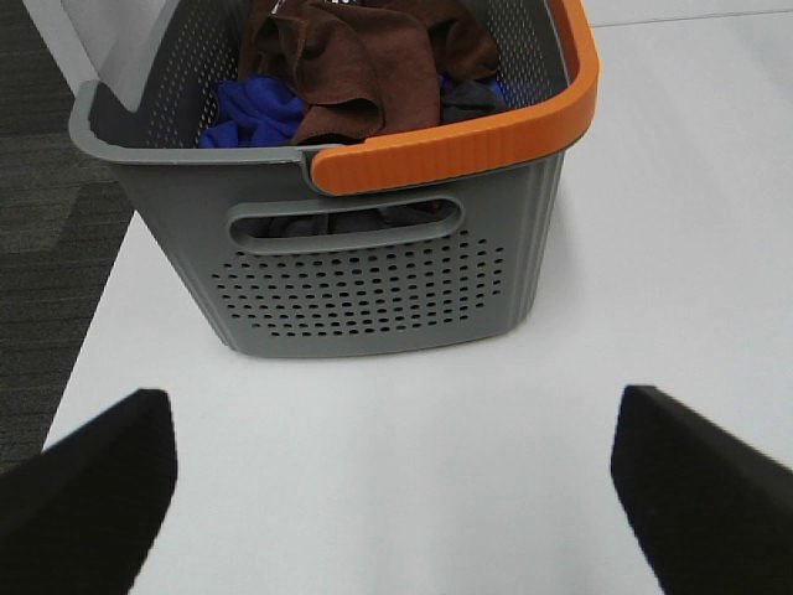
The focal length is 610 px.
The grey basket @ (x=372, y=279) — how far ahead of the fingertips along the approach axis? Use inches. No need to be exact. 9 in
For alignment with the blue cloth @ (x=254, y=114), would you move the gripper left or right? left
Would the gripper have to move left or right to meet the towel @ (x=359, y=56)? left
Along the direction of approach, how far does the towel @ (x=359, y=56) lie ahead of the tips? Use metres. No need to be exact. 0.38 m
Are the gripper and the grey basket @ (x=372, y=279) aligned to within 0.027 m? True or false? false
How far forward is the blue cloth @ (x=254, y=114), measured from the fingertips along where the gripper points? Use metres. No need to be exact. 0.39 m
